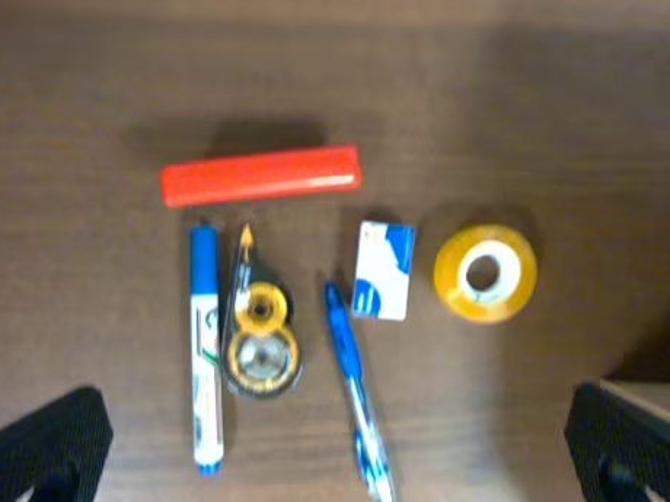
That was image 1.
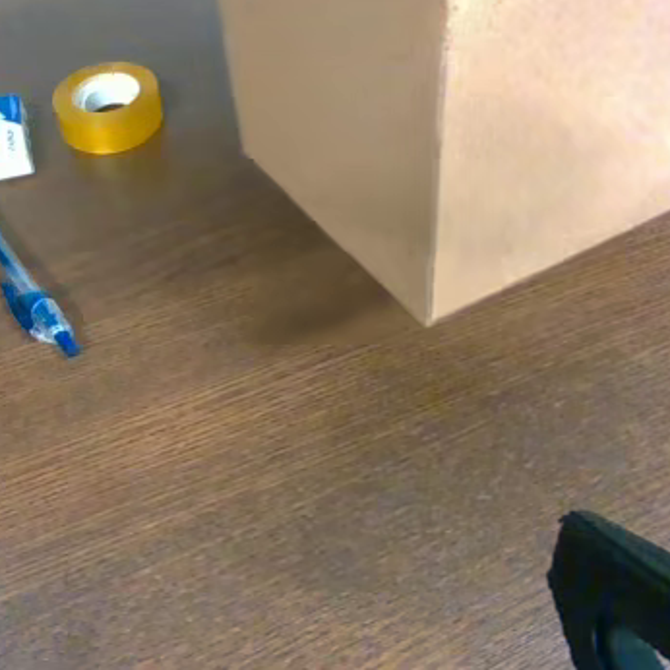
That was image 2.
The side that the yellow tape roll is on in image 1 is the right.
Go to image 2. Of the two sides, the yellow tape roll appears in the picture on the left.
